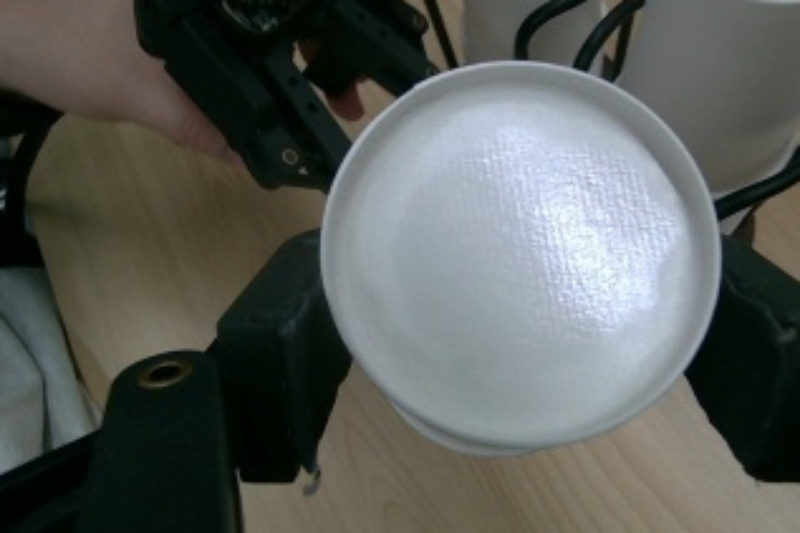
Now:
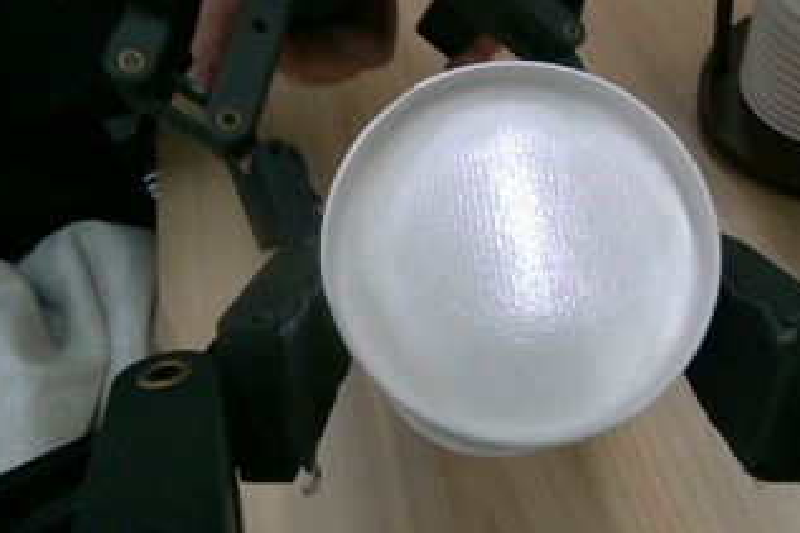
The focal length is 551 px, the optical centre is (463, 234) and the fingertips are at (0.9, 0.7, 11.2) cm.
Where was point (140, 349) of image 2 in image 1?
[71, 373]
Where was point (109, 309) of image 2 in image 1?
[31, 342]
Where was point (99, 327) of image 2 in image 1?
[26, 357]
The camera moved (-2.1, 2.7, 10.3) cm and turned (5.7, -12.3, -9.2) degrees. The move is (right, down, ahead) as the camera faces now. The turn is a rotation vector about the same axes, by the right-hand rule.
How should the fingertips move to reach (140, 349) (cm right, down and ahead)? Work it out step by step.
In image 1: (71, 373)
Lens distortion: small
Without the rotation = (71, 373) rotated by (-5.7, 12.3, 9.2) degrees = (202, 362)
Disparity in x = 202 - 140 = 62 px
Pixels from centre = 202 - 463 = -261 px
Depth = (focal length × move right - pixels from centre × move ahead) / disparity = (551 × (-2.1) - (-261) × 10.3) / 62 = (-1157.1 - (-2688.3)) / 62 = 1531.2 / 62 = 24.7 cm
Right of the camera = (x - centre x) × depth / focal length = (140 - 463) × 24.7 / 551 = -14.5 cm
Down from the camera = (y - centre y) × depth / focal length = (349 - 234) × 24.7 / 551 = 5.2 cm
From the fingertips = (right, down, depth) - fingertips = (-14.5, 5.2, 24.7) - (0.9, 0.7, 11.2) = (-15.4, 4.5, 13.5) cm
If I closed now, would that point be between the fingertips? no
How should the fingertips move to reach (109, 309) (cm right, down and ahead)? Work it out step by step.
In image 1: (31, 342)
Lens distortion: small
Without the rotation = (31, 342) rotated by (-5.7, 12.3, 9.2) degrees = (177, 328)
Disparity in x = 177 - 109 = 68 px
Pixels from centre = 177 - 463 = -286 px
Depth = (focal length × move right - pixels from centre × move ahead) / disparity = (551 × (-2.1) - (-286) × 10.3) / 68 = (-1157.1 - (-2945.8)) / 68 = 1788.7 / 68 = 26.3 cm
Right of the camera ≈ -17.1 cm
Down from the camera ≈ 3.6 cm
From the fingertips = (right, down, depth) - fingertips = (-17.1, 3.6, 26.3) - (0.9, 0.7, 11.2) = (-18.0, 2.9, 15.1) cm
If I closed now, would that point be between the fingertips? no
